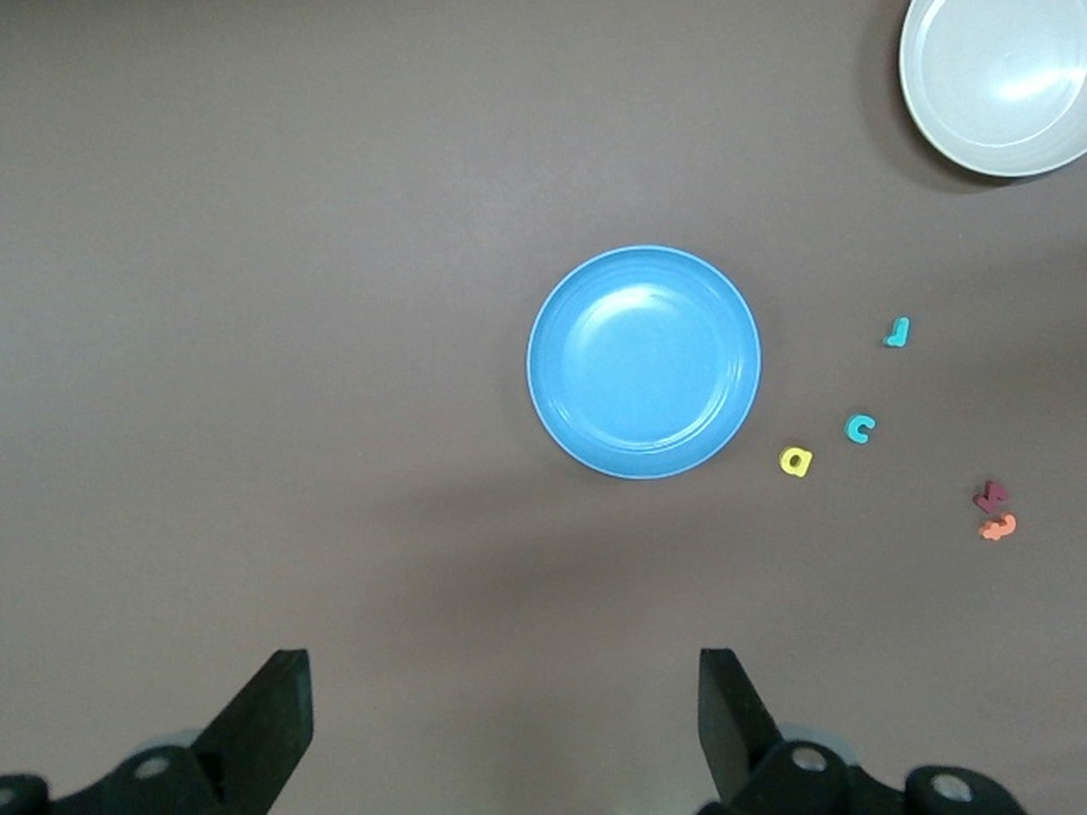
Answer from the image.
What's the blue plate's width? Give it in centimetres. Number only.
19.6
Where along the depth axis is the blue plate, counting from the camera? Give it in centimetres. Number only.
57.0
